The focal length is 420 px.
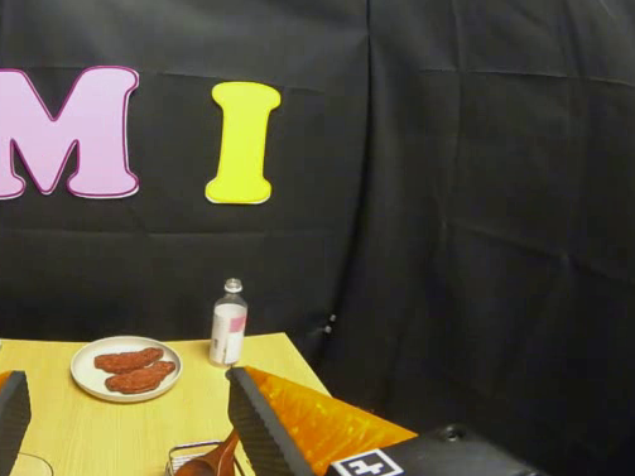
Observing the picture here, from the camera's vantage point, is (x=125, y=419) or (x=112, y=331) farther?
(x=112, y=331)

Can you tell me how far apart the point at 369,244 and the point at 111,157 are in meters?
0.694

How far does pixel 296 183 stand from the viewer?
0.962m

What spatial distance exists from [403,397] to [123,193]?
90.9 centimetres

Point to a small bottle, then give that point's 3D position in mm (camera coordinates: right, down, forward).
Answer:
(230, 322), at (-143, 168, 686)

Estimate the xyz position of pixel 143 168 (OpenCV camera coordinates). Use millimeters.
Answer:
(-352, -162, 757)

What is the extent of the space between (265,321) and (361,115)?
64.5cm

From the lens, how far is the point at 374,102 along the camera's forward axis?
3.370 feet

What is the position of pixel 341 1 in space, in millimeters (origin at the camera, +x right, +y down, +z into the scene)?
(137, -676, 920)

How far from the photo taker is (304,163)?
37.82 inches

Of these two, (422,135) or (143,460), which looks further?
(422,135)

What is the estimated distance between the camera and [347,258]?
1.125 meters

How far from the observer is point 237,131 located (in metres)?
0.846

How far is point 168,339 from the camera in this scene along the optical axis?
90.2cm

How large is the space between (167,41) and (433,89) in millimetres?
640

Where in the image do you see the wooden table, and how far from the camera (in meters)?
[123, 452], 0.455 meters

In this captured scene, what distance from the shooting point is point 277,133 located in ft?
2.950

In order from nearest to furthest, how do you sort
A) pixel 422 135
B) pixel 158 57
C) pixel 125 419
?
1. pixel 125 419
2. pixel 158 57
3. pixel 422 135

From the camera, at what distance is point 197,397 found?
2.029 ft
